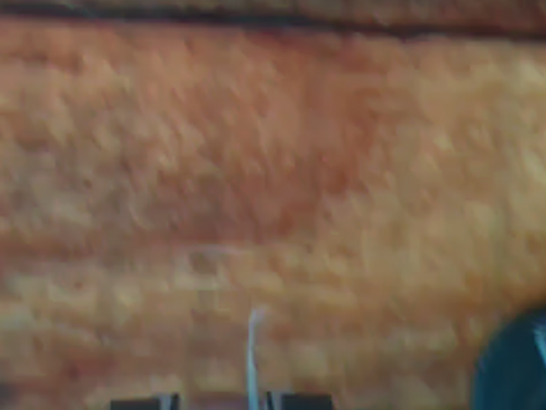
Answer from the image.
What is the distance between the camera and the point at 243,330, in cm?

43.9 centimeters

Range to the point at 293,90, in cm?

43.4 centimeters

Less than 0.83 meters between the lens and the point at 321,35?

yep

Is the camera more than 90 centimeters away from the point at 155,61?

nope

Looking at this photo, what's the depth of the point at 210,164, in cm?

43.6 centimeters

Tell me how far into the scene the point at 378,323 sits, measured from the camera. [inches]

17.2 inches

